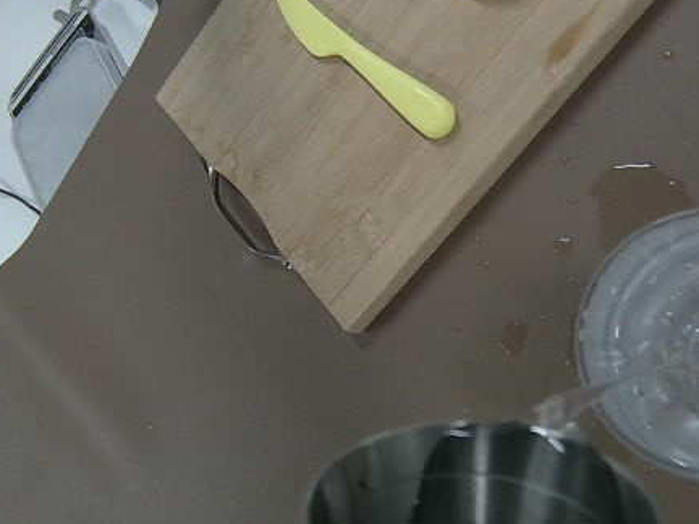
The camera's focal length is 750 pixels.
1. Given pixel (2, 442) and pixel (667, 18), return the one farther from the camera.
Pixel (2, 442).
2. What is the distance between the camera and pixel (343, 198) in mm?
Roughly 447 mm.
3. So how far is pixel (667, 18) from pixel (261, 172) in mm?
Roughly 250 mm.
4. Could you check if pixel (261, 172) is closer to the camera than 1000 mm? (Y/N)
Y.
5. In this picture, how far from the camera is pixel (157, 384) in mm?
Roughly 536 mm.
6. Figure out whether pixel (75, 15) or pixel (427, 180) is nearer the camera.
Pixel (427, 180).
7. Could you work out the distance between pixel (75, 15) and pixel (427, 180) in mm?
Roughly 516 mm.
